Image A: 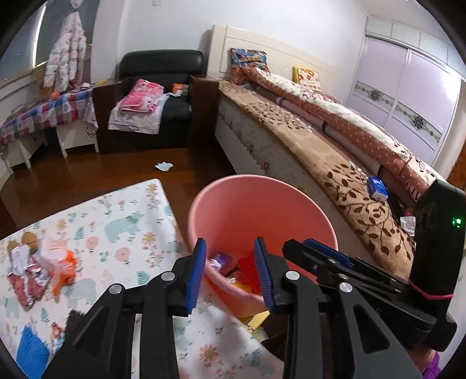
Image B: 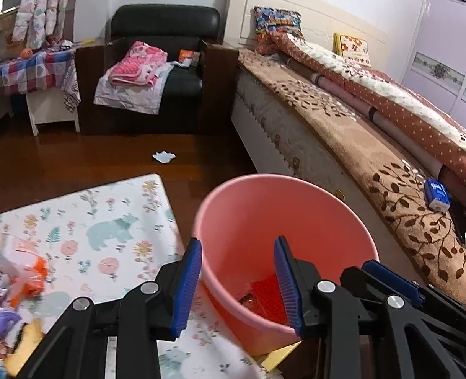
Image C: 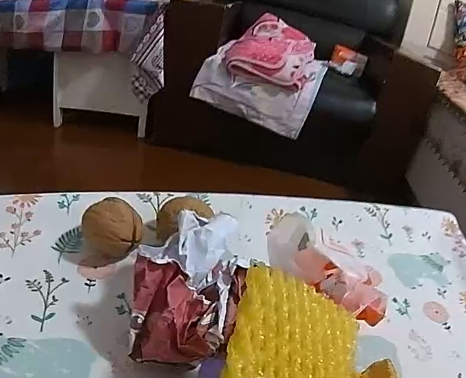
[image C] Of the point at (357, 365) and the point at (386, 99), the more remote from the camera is the point at (386, 99).
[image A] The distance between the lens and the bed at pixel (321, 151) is 21 inches.
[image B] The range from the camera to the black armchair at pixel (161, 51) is 49 inches.
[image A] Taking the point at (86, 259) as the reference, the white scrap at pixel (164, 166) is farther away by 37 inches.
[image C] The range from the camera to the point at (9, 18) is 50 inches.
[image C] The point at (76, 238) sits 10 inches from the camera.
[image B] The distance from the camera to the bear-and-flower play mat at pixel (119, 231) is 10 inches.
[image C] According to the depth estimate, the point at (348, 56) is 60 inches from the camera.
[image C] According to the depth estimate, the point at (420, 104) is 51 inches from the camera.
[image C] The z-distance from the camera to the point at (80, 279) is 9 inches.
